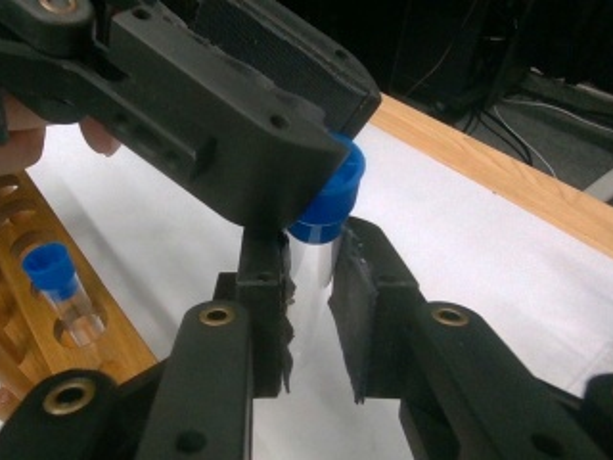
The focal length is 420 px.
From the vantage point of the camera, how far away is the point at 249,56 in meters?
0.087

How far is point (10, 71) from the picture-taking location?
71 millimetres

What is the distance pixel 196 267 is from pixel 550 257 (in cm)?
27.1

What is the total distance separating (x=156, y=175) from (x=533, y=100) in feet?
6.257

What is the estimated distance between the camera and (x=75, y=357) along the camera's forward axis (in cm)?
15.9

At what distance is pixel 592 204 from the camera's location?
1.378 feet

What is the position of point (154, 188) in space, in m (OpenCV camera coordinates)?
(-0.138, -0.037, 0.365)

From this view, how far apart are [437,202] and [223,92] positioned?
0.334 metres

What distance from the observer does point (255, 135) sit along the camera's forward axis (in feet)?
0.225

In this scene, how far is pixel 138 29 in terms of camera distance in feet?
0.214

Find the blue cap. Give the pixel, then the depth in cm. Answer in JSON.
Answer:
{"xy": [332, 196], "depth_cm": 7.1}

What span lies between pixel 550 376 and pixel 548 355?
0.049ft

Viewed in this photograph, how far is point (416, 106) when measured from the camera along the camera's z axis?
5.386ft

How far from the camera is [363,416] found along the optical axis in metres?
0.238

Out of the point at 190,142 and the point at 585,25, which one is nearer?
the point at 190,142

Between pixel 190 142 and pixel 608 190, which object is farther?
pixel 608 190

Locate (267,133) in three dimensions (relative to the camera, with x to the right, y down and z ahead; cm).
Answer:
(-0.7, -1.6, 6.8)

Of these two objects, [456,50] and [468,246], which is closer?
[468,246]
